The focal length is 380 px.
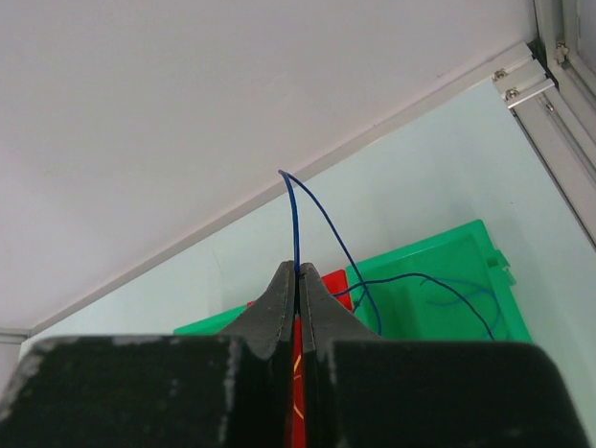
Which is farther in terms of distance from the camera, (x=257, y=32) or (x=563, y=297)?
(x=257, y=32)

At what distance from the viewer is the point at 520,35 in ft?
1.29

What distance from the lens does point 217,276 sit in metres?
0.56

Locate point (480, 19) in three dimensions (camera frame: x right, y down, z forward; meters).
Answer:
(0.182, -0.204, 0.370)

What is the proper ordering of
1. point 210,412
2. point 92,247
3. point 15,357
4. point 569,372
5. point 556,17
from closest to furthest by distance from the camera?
point 210,412 → point 569,372 → point 556,17 → point 92,247 → point 15,357

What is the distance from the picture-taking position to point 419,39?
1.246 feet

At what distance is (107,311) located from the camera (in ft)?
2.33

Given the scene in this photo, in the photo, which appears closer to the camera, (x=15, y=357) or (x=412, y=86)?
(x=412, y=86)

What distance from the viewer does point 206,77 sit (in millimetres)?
380

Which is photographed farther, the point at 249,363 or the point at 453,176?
the point at 453,176

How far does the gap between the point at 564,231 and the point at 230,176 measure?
15.32 inches

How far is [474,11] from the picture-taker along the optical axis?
36.1 centimetres

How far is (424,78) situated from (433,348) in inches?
17.64

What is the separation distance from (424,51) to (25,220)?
22.51 inches

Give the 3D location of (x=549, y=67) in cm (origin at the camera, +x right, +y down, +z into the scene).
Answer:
(26.2, -16.2, 38.4)

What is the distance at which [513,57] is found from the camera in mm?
402

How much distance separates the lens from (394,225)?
408mm

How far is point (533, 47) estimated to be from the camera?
0.40 meters

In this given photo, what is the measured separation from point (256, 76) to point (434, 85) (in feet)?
0.68

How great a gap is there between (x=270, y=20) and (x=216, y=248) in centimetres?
34.1

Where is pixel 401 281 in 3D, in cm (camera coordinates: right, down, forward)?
(10.2, 5.7, 36.9)

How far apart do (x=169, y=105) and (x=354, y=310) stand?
0.29m

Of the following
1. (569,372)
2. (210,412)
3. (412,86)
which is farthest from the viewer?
(412,86)
